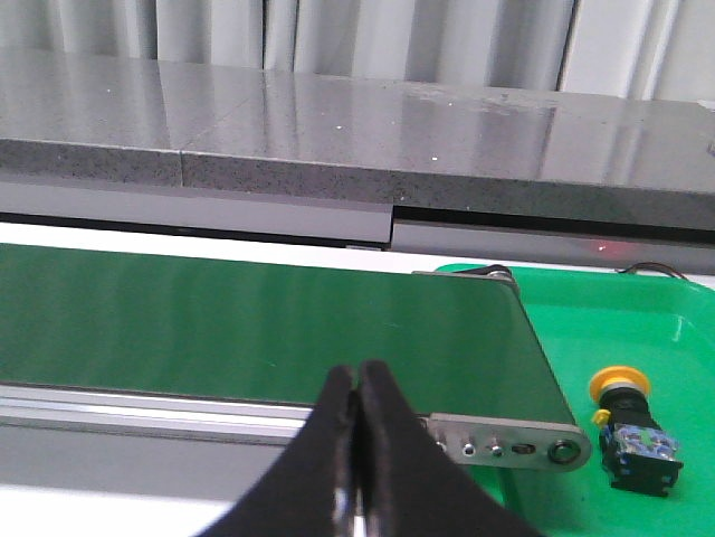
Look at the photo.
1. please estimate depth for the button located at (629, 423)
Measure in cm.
33.1 cm
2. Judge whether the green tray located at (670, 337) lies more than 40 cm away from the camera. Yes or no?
yes
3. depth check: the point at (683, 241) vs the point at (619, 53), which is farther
the point at (619, 53)
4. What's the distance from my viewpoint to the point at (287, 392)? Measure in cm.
28.7 cm
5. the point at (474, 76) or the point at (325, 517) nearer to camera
the point at (325, 517)
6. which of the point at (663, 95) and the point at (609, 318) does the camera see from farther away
the point at (663, 95)
